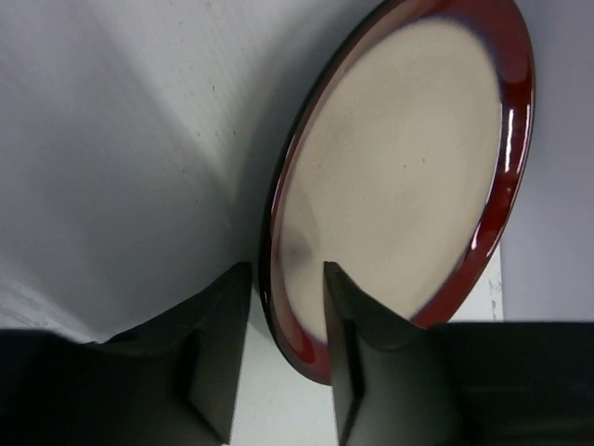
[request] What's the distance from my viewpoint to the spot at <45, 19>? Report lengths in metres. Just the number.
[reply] 0.074
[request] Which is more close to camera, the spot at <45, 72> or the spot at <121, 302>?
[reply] spot at <45, 72>
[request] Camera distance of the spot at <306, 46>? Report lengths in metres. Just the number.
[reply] 0.110
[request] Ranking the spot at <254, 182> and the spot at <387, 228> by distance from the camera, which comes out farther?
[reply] spot at <387, 228>
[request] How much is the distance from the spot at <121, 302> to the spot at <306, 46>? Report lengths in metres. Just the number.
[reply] 0.094
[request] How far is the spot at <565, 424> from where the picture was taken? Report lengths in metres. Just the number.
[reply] 0.029
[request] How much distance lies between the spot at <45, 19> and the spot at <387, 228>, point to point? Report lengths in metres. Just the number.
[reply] 0.139
